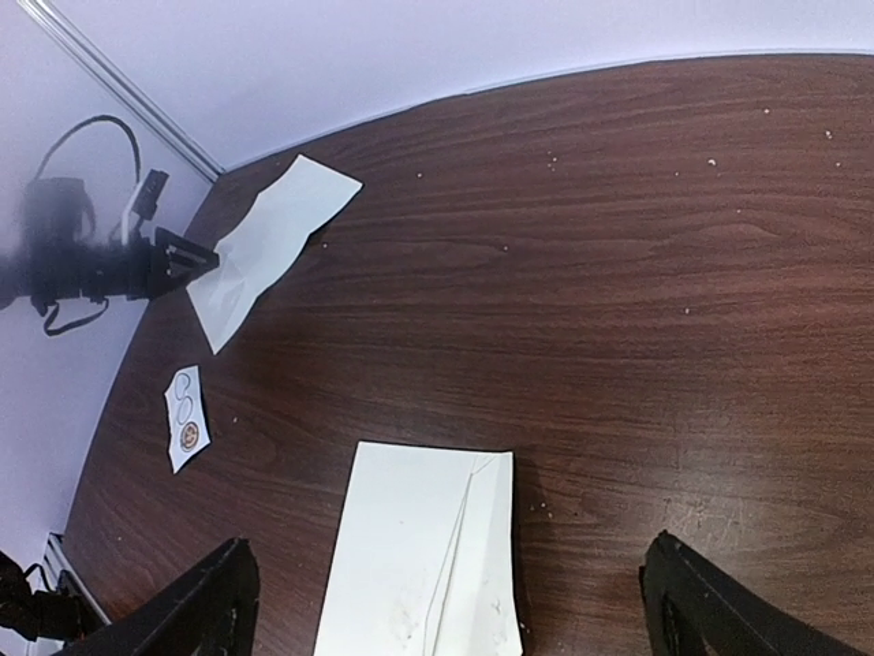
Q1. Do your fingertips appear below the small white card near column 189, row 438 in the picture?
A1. Yes

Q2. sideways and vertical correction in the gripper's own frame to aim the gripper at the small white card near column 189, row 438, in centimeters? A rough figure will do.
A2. left by 27, down by 19

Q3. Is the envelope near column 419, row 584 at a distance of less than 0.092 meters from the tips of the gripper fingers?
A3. No

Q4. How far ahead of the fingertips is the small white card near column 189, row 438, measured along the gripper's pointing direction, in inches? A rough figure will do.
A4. 11

